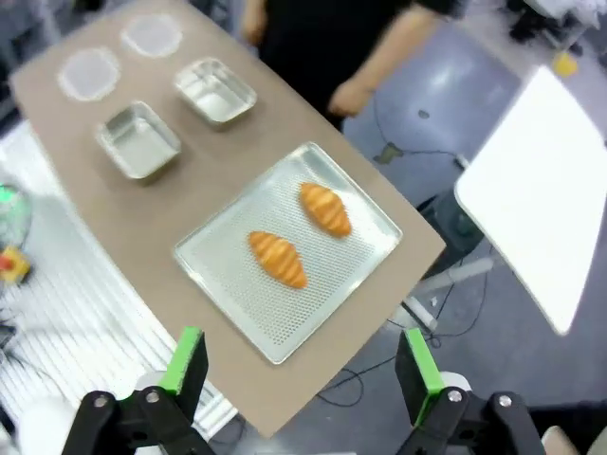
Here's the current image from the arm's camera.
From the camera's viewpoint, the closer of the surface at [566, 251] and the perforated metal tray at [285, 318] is the perforated metal tray at [285, 318].
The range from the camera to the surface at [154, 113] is 0.66 m.
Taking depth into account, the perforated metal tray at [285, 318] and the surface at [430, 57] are 2.51 m apart.
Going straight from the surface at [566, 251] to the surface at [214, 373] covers 1.10 m.
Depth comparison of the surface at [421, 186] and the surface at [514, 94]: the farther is the surface at [514, 94].
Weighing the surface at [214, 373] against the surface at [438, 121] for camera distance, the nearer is the surface at [214, 373].
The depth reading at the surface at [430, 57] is 2.33 m.
